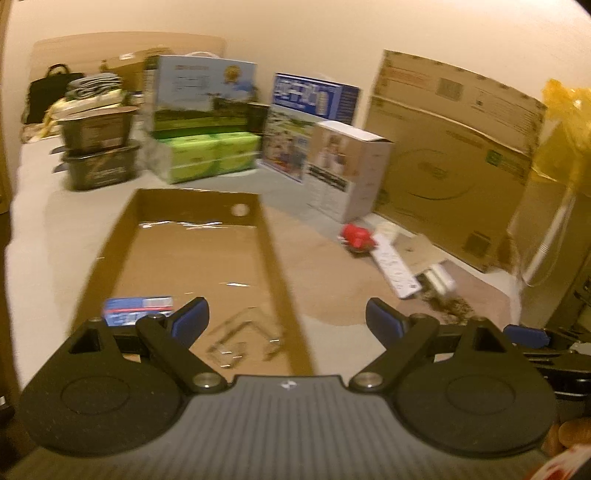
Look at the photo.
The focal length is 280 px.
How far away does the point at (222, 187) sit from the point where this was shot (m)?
Roughly 0.62 metres.

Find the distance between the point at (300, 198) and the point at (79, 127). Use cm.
I'd say 53 centimetres.

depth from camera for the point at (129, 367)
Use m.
Close to 0.06 metres.

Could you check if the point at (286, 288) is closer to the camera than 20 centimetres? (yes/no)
No

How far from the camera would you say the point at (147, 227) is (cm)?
About 42 centimetres from the camera.

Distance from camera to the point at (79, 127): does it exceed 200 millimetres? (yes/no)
Yes

